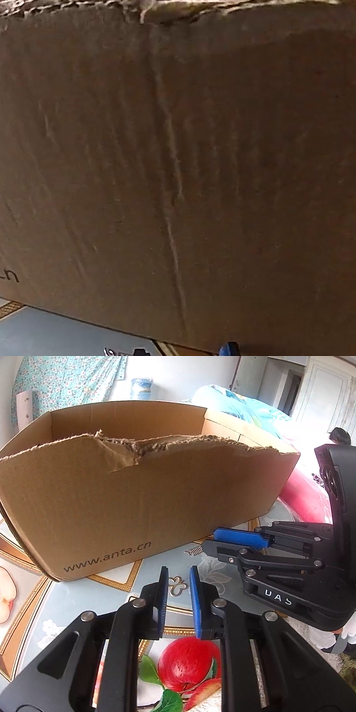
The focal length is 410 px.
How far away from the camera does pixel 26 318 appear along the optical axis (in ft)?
0.503

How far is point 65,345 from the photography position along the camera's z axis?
0.467 feet

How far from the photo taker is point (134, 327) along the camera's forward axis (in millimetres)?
139

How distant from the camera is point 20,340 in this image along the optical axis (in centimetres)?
14.5

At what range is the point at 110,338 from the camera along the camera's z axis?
14.3 cm

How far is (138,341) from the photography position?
14.1 centimetres

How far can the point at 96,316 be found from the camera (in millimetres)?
141
